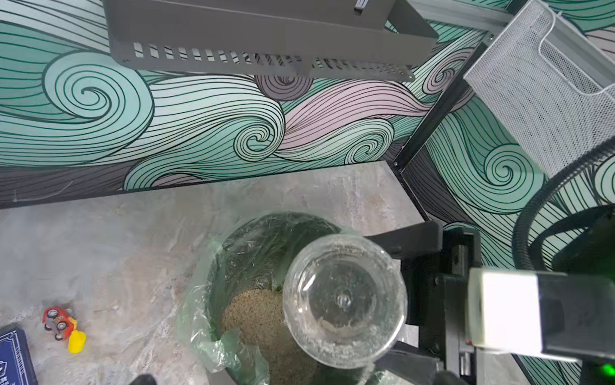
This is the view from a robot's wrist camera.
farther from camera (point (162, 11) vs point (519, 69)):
point (519, 69)
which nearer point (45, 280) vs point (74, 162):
point (45, 280)
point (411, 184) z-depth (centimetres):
90
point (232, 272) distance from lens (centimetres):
32
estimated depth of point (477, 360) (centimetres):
19
